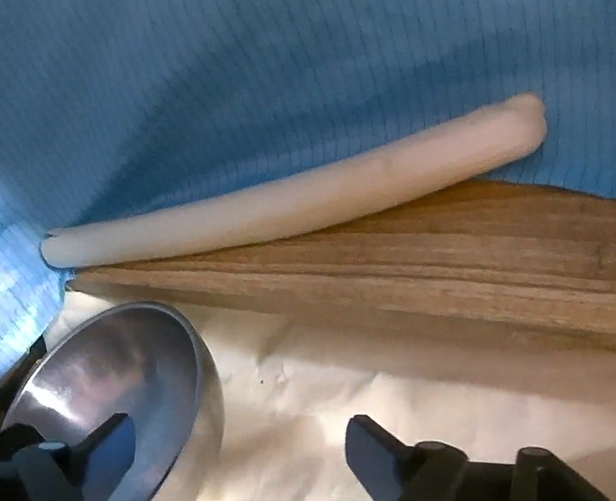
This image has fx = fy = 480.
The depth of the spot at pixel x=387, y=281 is 145 mm.
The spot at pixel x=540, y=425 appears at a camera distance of 147 mm.
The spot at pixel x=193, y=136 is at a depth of 194 mm.
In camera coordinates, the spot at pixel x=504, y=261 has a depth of 131 mm.
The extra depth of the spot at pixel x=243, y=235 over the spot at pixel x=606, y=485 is 55 mm.
